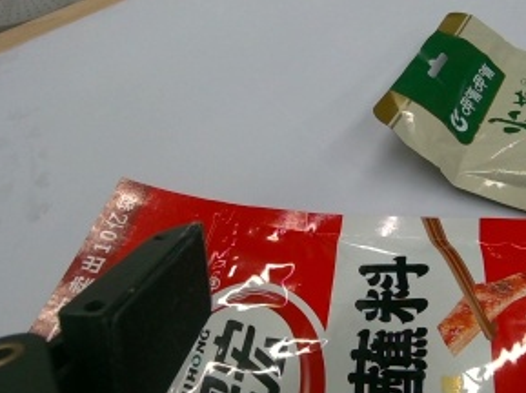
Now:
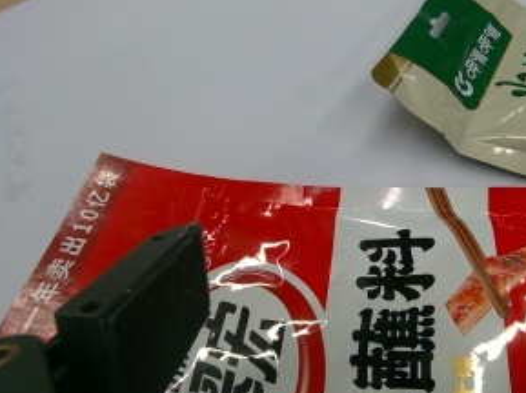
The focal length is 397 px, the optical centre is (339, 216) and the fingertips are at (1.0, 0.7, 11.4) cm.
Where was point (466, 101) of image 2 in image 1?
[460, 136]
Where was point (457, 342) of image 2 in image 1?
[448, 363]
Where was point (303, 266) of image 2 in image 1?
[305, 288]
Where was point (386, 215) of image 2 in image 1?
[384, 242]
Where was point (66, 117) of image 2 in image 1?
[87, 142]
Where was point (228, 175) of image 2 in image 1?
[237, 201]
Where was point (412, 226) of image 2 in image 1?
[408, 253]
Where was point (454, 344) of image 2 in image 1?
[444, 364]
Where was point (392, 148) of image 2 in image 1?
[391, 179]
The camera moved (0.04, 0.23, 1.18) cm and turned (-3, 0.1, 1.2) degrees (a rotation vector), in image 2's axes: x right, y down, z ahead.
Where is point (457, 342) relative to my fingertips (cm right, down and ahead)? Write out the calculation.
Same point in image 1: (448, 363)
Lens distortion: small
Without the rotation = (448, 363) rotated by (3, -0.1, -1.2) degrees = (448, 337)
Parallax in x = 448 - 457 = -9 px, too small to triangulate
Depth by eye ≈ 11.9 cm
Right of the camera = (x - centre x) · depth / focal length = (457 - 339) · 11.9 / 397 = 3.5 cm
Down from the camera = (y - centre y) · depth / focal length = (342 - 216) · 11.9 / 397 = 3.8 cm
From the fingertips = (right, down, depth) - fingertips = (3.5, 3.8, 11.9) - (1.0, 0.7, 11.4) = (2.5, 3.1, 0.5) cm
Is that point where the fingertips would close? no
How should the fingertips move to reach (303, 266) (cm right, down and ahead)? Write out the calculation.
Same point in image 1: (305, 288)
Lens distortion: small
Without the rotation = (305, 288) rotated by (3, -0.1, -1.2) degrees = (306, 267)
Parallax in x = 306 - 303 = 3 px, too small to triangulate
Depth by eye ≈ 14.7 cm
Right of the camera = (x - centre x) · depth / focal length = (303 - 339) · 14.7 / 397 = -1.3 cm
Down from the camera = (y - centre y) · depth / focal length = (266 - 216) · 14.7 / 397 = 1.9 cm
From the fingertips = (right, down, depth) - fingertips = (-1.3, 1.9, 14.7) - (1.0, 0.7, 11.4) = (-2.3, 1.2, 3.3) cm
Is that point where the fingertips would close? no
